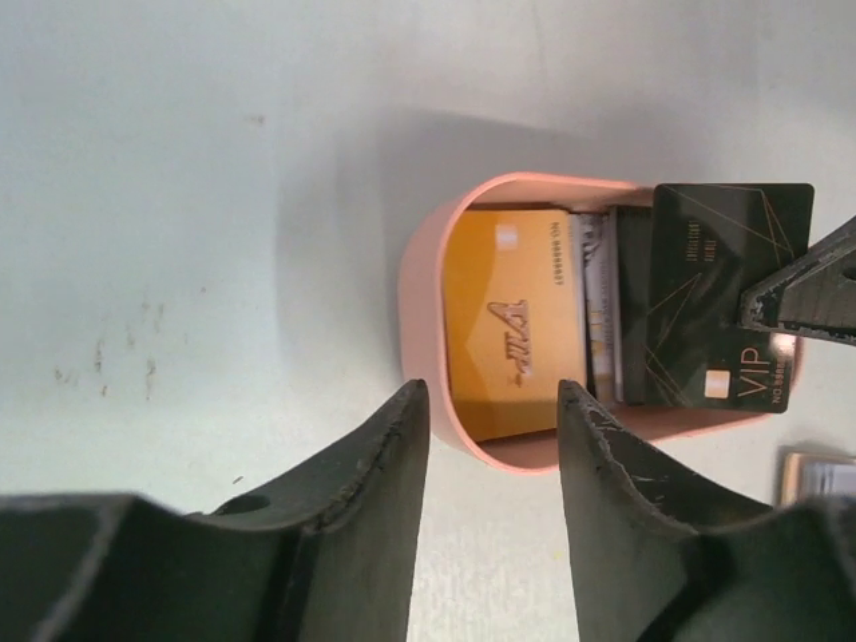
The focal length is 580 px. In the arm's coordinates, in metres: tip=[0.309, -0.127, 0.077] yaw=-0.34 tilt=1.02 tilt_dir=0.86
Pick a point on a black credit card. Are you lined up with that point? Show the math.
Black credit card: at (717, 234)
Going straight down, the gripper lands at: (393, 377)
Offset right in the picture ~ 0.099 m
Offset up in the picture ~ 0.051 m
Picture right, in the arm's axes = (cos(yaw), sin(yaw)) = (cos(-0.34), sin(-0.34)) = (0.943, -0.333)
Picture up, in the arm's axes = (-sin(yaw), cos(yaw)) = (0.333, 0.943)
Move = offset right * picture right + offset up * picture up = 0.099 * (0.943, -0.333) + 0.051 * (0.333, 0.943) = (0.110, 0.015) m
New position = tip + move = (0.309, -0.127) + (0.110, 0.015) = (0.419, -0.112) m
Distance to move = sqrt(0.110**2 + 0.015**2) = 0.111 m
Lined up (within 0.02 m)? 0.111 >= 0.02, so no
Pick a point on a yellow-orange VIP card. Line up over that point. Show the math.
Yellow-orange VIP card: at (512, 274)
Going straight down, the gripper lands at: (393, 377)
Offset right in the picture ~ 0.041 m
Offset up in the picture ~ 0.039 m
Picture right, in the arm's axes = (cos(yaw), sin(yaw)) = (cos(-0.34), sin(-0.34)) = (0.943, -0.333)
Picture up, in the arm's axes = (-sin(yaw), cos(yaw)) = (0.333, 0.943)
Move = offset right * picture right + offset up * picture up = 0.041 * (0.943, -0.333) + 0.039 * (0.333, 0.943) = (0.052, 0.023) m
New position = tip + move = (0.309, -0.127) + (0.052, 0.023) = (0.361, -0.104) m
Distance to move = sqrt(0.052**2 + 0.023**2) = 0.057 m
Lined up before moving (within 0.02 m)? 0.057 >= 0.02, so no
